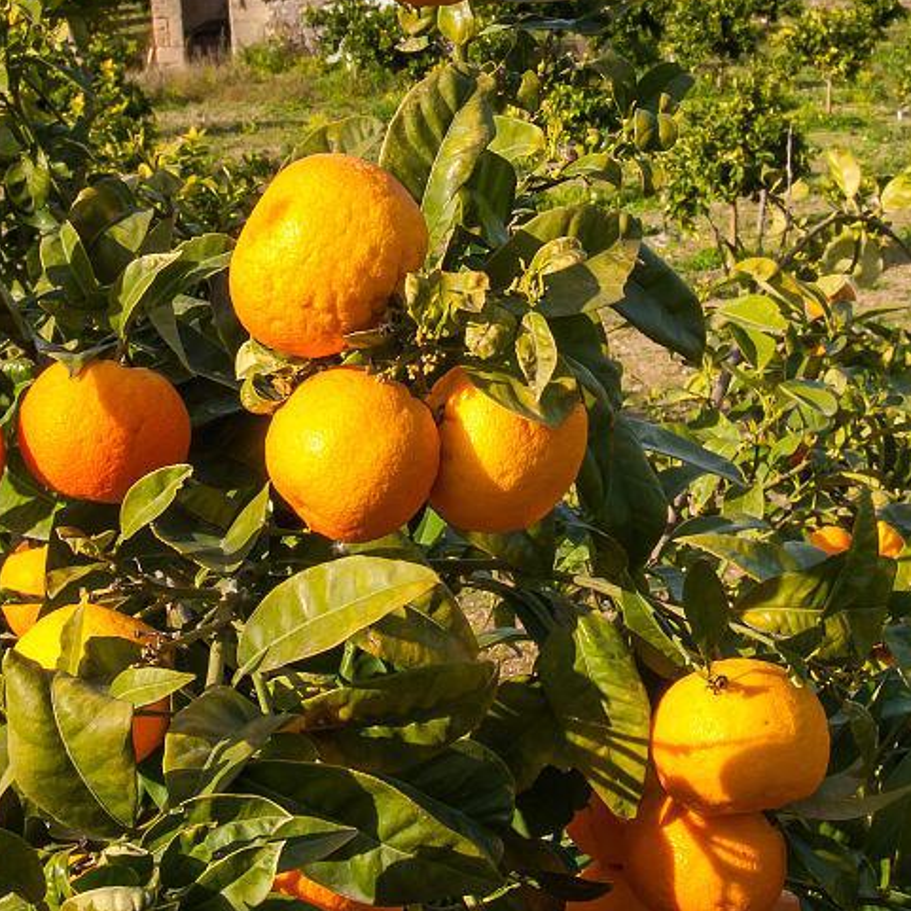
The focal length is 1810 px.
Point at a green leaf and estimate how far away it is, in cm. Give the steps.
Position in the image: (326, 608)
Edge pixels: (237, 652), (421, 563)
Size in pixels = sqrt((421 - 237)^2 + (652 - 563)^2) = 204 px
Real size: about 7.5 cm
Distance from the camera = focal length * real size / size in pixels = 1810 * 7.5 / 204 = 66.5 cm
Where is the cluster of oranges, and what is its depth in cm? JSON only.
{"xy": [711, 838], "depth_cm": 70.2}
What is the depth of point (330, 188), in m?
0.672
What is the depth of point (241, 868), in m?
0.636
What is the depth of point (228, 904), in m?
0.637
